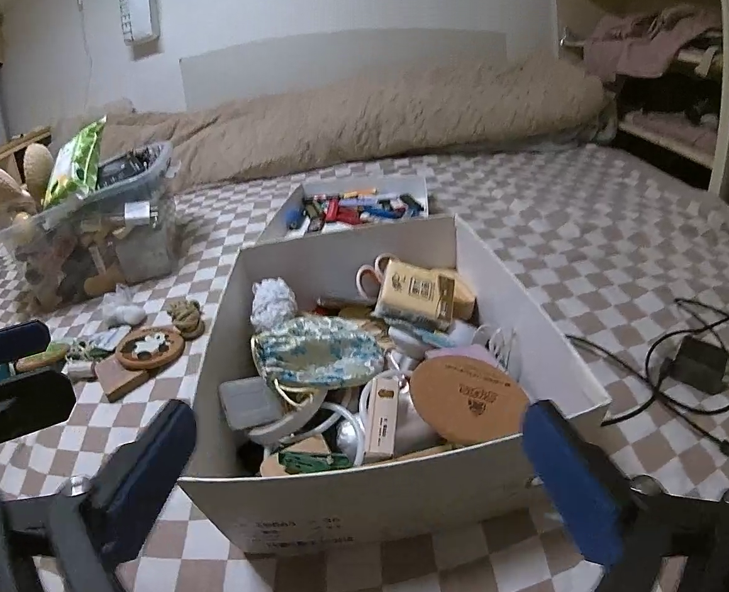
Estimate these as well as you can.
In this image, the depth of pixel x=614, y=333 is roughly 39.7cm.
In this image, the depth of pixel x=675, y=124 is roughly 77.7cm.
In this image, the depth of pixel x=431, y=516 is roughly 22.9cm.
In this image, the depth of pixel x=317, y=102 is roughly 100.3cm.
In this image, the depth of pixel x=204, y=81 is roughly 111.7cm.
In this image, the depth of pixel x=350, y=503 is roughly 20.3cm.
